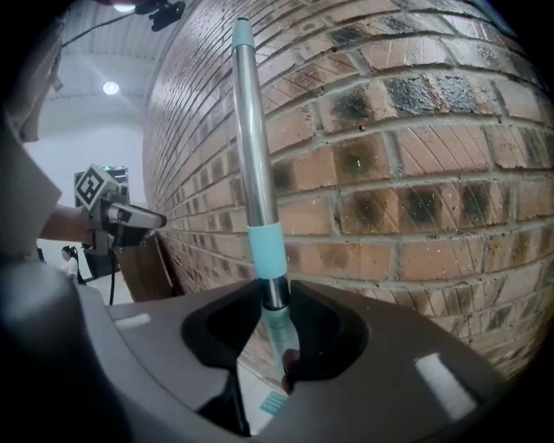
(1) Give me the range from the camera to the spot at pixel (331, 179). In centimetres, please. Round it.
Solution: 14 centimeters.
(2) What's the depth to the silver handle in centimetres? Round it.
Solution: 8 centimeters.
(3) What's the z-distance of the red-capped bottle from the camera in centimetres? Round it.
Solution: I don't see a red-capped bottle.
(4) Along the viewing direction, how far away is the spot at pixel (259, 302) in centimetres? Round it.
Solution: 9 centimeters.
